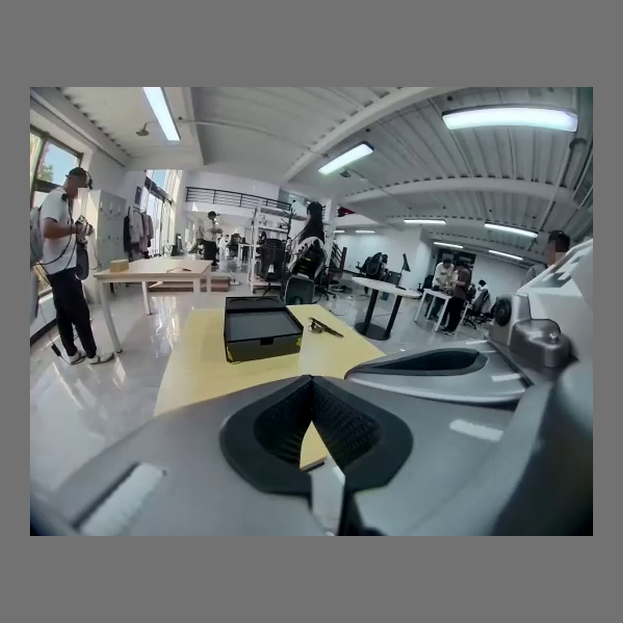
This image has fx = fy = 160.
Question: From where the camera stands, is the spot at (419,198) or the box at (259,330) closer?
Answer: Pretty sure it's the box at (259,330).

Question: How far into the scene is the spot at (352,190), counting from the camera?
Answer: Its depth is about 5.87 m.

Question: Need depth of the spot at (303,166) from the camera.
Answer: Approximately 4.05 m.

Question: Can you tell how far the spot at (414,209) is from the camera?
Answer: Maybe 5.96 m.

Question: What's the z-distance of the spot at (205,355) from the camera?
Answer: It's 0.69 m away.

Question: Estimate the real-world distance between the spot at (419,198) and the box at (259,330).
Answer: It's about 7.96 m.

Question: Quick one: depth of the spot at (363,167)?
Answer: The depth is 3.96 m.

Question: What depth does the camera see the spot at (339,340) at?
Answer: Close to 1.04 m.

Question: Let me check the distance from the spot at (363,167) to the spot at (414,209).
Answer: That's roughly 3.86 m.

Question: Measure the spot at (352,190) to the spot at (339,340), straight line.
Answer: It's about 7.65 m.

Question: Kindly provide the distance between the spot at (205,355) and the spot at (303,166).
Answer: About 6.10 m.

